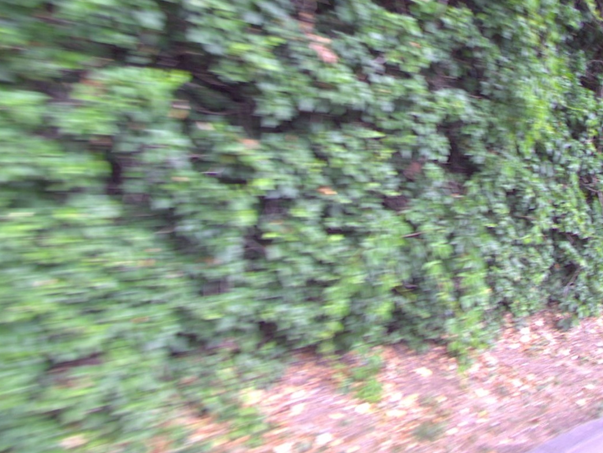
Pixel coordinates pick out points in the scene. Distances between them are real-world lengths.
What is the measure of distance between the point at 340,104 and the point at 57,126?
5.02ft

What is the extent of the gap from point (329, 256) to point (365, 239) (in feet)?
0.89

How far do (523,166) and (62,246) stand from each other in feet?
11.5

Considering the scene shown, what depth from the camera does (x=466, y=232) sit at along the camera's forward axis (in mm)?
3946

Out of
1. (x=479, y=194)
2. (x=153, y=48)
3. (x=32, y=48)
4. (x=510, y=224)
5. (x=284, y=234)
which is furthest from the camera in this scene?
(x=510, y=224)

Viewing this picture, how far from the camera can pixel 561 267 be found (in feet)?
18.9

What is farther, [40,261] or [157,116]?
[157,116]

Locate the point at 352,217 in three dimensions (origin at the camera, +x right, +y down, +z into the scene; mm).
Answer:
(316, -53, 3492)

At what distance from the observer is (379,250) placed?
11.1 feet

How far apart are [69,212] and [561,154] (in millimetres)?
4128

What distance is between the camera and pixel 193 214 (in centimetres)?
276

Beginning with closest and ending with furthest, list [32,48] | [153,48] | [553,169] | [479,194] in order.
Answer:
[32,48] → [153,48] → [479,194] → [553,169]

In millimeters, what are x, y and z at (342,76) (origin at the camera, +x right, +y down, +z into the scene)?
(251, -874, 3454)

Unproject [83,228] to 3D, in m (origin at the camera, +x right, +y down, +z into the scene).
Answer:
(-0.90, 0.01, 2.46)

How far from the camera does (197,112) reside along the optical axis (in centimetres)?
329

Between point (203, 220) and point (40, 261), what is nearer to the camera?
point (40, 261)

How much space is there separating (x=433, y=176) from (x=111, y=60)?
2497mm

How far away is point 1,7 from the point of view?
7.57ft

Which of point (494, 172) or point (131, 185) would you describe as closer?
point (131, 185)

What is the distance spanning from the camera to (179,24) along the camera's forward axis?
2571 mm

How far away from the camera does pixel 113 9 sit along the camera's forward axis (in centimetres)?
232

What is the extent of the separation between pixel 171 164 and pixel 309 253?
0.86m

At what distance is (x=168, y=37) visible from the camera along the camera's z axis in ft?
8.65
